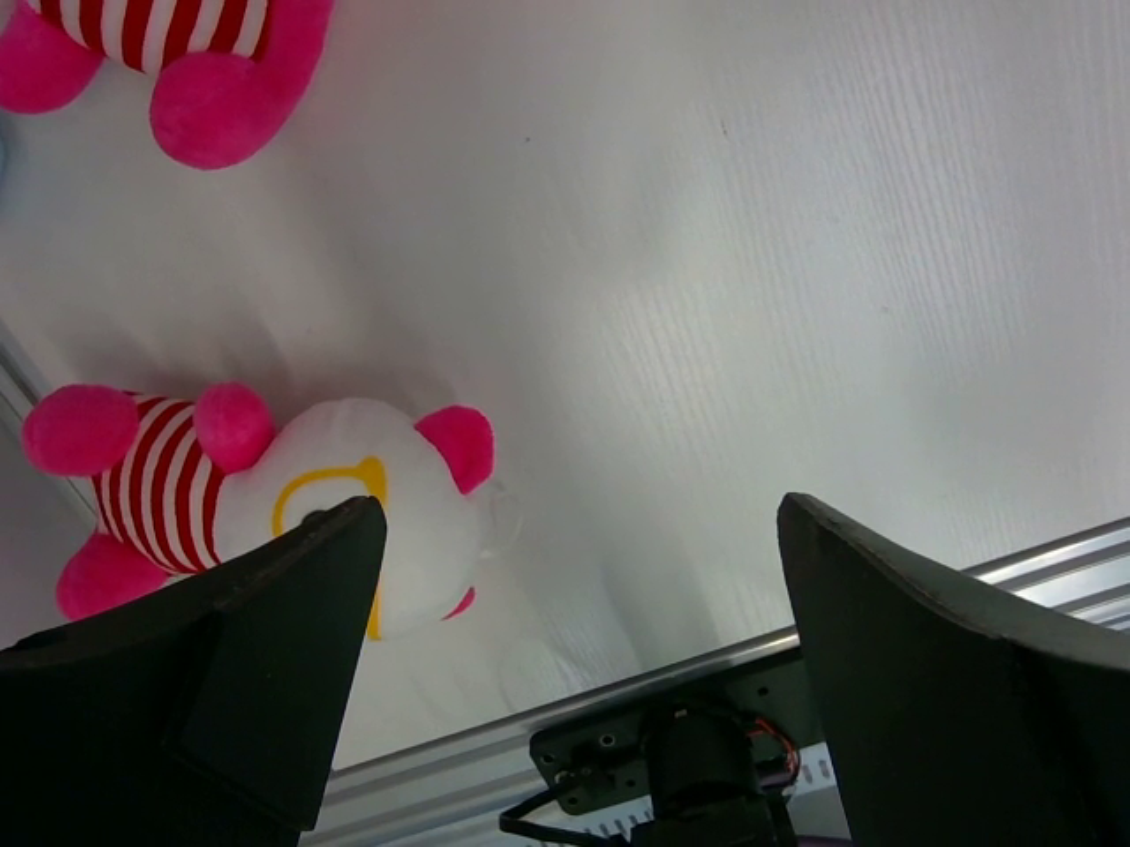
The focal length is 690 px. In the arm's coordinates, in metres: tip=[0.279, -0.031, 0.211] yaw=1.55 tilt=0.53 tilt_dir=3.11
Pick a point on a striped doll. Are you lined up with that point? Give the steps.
Striped doll: pixel (233, 62)
Going straight down, the gripper lands at: (580, 328)
Gap right in the picture ≈ -0.120 m
Gap up in the picture ≈ 0.110 m
Picture right, in the arm's axes = (cos(yaw), sin(yaw)) = (cos(1.55), sin(1.55)) = (0.021, 1.000)
Picture up, in the arm's axes = (-sin(yaw), cos(yaw)) = (-1.000, 0.021)
Move = gap right × picture right + gap up × picture up = -0.120 × (0.021, 1.000) + 0.110 × (-1.000, 0.021) = (-0.113, -0.118) m
Target = tip + move = (0.279, -0.031) + (-0.113, -0.118) = (0.166, -0.149) m
Distance to move = √((-0.113)² + (-0.118)²) = 0.163 m
Lined up (within 0.02 m)? 0.163 ≥ 0.02, so no
